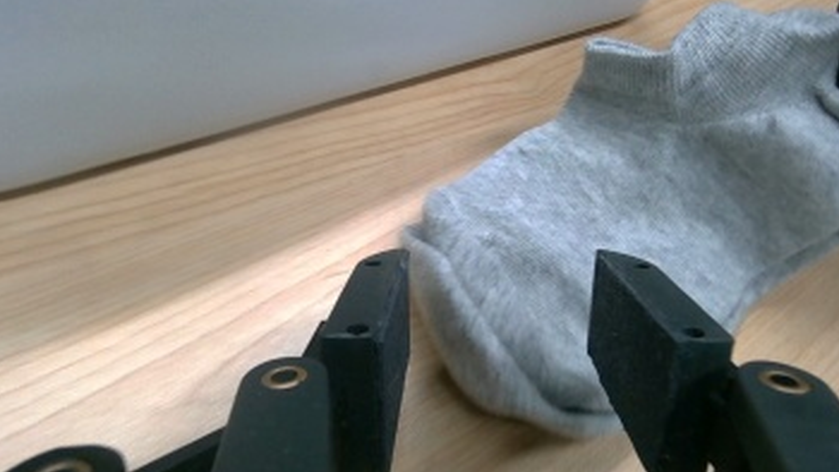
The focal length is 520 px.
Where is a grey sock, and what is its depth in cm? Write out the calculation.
Pixel: (710, 166)
Edge pixels: (576, 89), (750, 306)
Size in the image = √((750 − 576)² + (306 − 89)²) = 278 px
True size ≈ 8.0 cm
Distance = focal length × true size ÷ size in the image = 520 × 8.0 ÷ 278 = 15.0 cm
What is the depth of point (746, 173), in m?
0.140
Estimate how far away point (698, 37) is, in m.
0.125
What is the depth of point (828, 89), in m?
0.123
